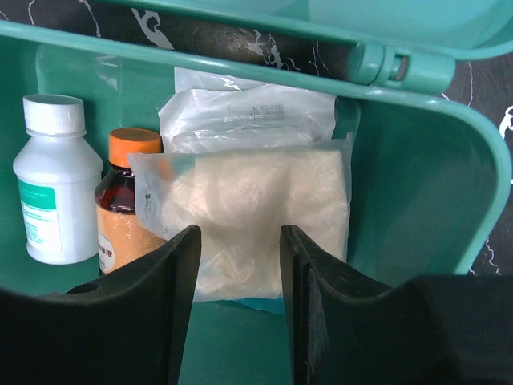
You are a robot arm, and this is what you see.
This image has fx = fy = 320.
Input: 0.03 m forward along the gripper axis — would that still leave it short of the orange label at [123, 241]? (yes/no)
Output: no
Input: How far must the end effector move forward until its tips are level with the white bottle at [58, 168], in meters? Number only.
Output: 0.040
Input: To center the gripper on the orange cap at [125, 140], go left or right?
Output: left
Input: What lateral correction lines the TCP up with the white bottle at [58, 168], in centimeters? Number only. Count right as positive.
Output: -10.0
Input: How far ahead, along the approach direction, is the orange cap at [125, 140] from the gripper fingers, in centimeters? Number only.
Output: 4.9
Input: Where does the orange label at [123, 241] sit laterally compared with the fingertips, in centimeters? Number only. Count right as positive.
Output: -7.0
